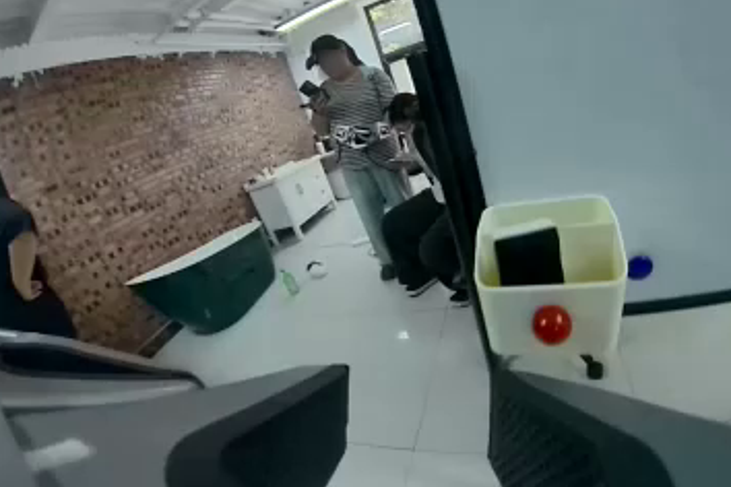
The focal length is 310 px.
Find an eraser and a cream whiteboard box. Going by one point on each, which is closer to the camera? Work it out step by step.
Eraser: pixel (529, 256), depth ≈ 26.1 cm
Cream whiteboard box: pixel (593, 296), depth ≈ 20.7 cm
Depths: 20.7 < 26.1
Closer: cream whiteboard box
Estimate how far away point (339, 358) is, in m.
1.535
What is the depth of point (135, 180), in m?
2.032
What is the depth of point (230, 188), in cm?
286.9
